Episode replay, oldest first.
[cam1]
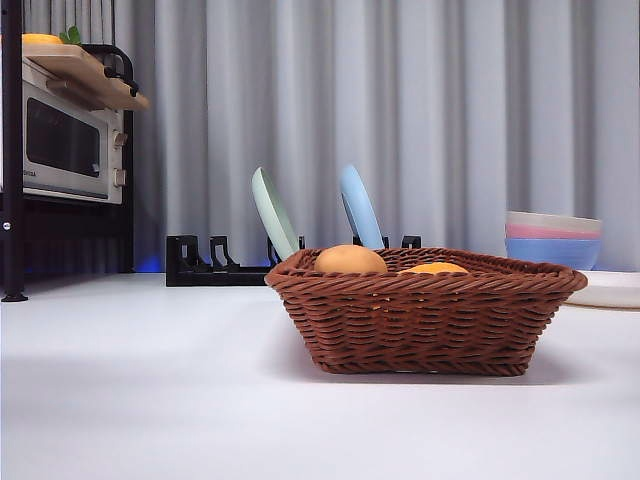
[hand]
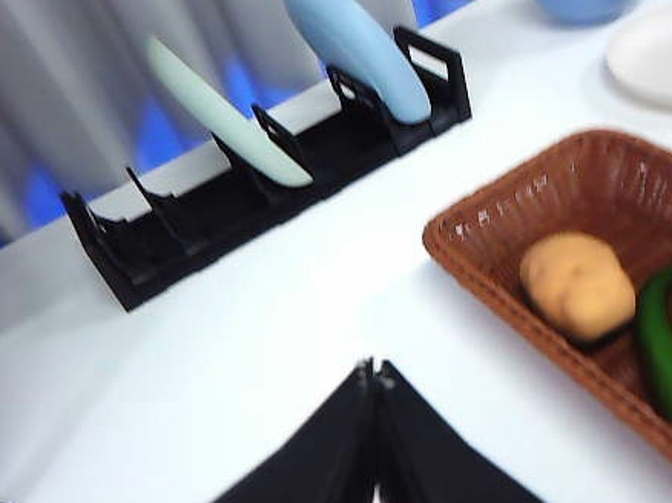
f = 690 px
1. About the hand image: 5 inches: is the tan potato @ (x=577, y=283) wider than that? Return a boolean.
False
